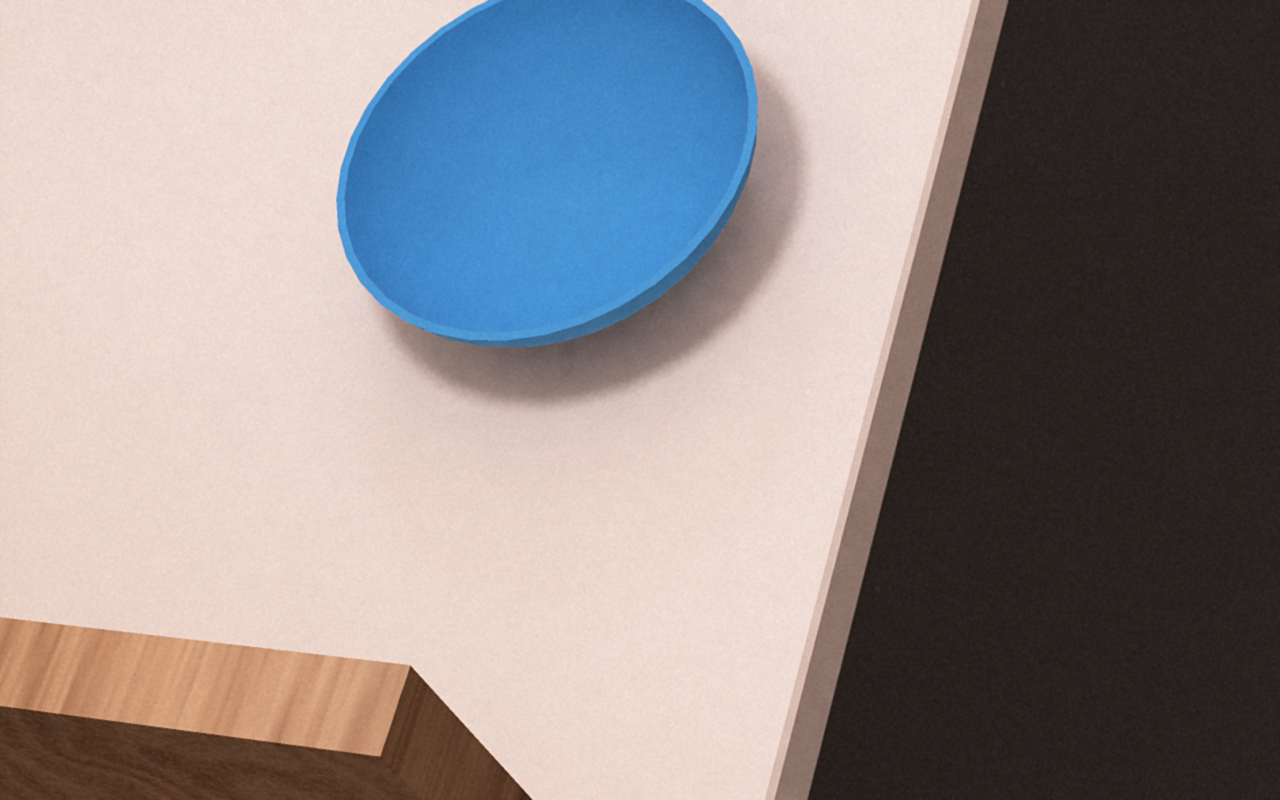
(1) For this image, determine the depth of the bowl near x=547, y=166.
Solution: Somewhere near 90.3 cm.
(2) What's the camera's distance to the spot at pixel x=432, y=54?
Solution: Maybe 90.6 cm.
(3) If you stretched a string from the bowl near x=547, y=166 straight to the spot at pixel x=238, y=264, how long would it be?
Solution: 11.6 cm or so.
(4) What is the depth value of the spot at pixel x=1205, y=747?
Solution: I'd estimate 137.7 cm.
(5) How far away does the spot at pixel x=380, y=285 sit from the point where this was shot?
Solution: Estimated at 86.2 cm.
(6) Depth reading at the spot at pixel x=651, y=78?
Solution: 89.8 cm, roughly.
(7) Camera distance of the spot at pixel x=661, y=259?
Solution: The depth is 86.5 cm.
(8) What's the range from the camera to the spot at pixel x=238, y=264?
Solution: Its depth is about 93.2 cm.
